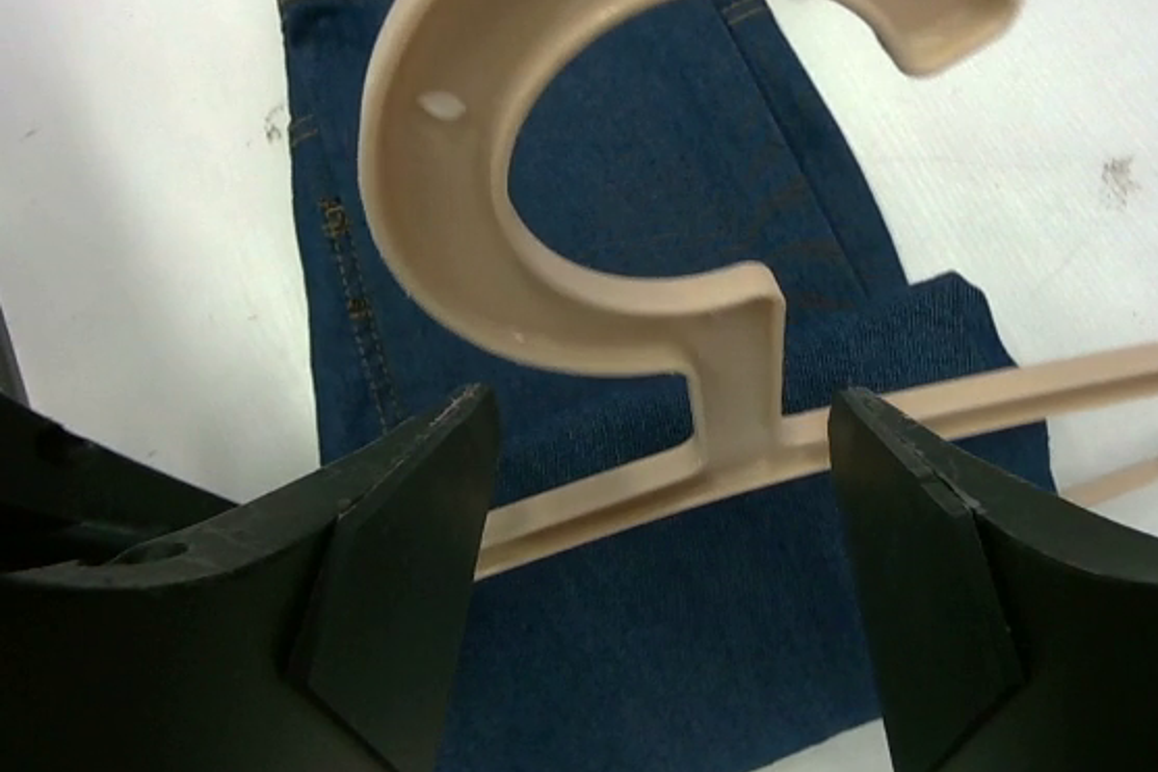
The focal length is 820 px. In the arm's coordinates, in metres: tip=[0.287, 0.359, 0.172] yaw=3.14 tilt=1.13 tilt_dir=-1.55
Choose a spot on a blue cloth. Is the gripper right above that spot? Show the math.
Blue cloth: at (676, 654)
Where the gripper would land: (689, 462)
Offset right in the image ≈ -0.005 m
Offset up in the image ≈ -0.065 m
Image right, in the arm's axes = (cos(yaw), sin(yaw)) = (cos(3.14), sin(3.14)) = (-1.000, 0.002)
Image up, in the arm's axes = (-sin(yaw), cos(yaw)) = (-0.002, -1.000)
Move = offset right · image right + offset up · image up = -0.005 · (-1.000, 0.002) + (-0.065) · (-0.002, -1.000) = (0.005, 0.065) m
Goal = tip + move = (0.287, 0.359) + (0.005, 0.065) = (0.292, 0.424) m
Distance to move = √(0.005² + 0.065²) = 0.065 m
Lined up (within 0.02 m)? 0.065 ≥ 0.02, so no
